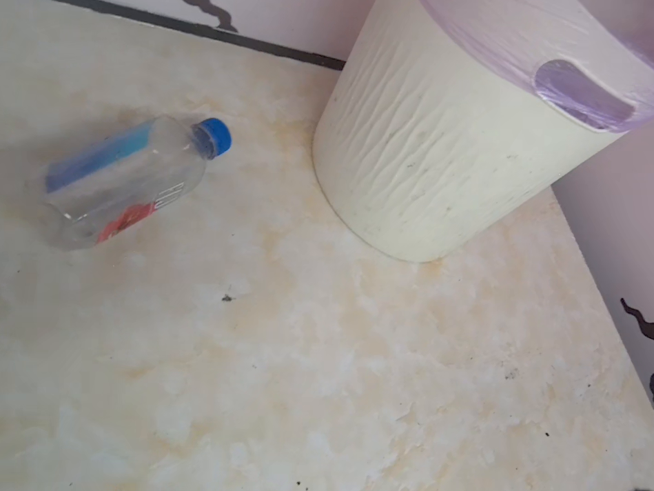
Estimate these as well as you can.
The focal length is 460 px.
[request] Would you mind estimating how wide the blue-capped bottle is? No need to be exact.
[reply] The estimated width of the blue-capped bottle is 7 cm.
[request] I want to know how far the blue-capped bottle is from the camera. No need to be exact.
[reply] From the lens, the blue-capped bottle is about 38 cm away.
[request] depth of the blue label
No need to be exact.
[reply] The blue label sits 37 cm from the camera.
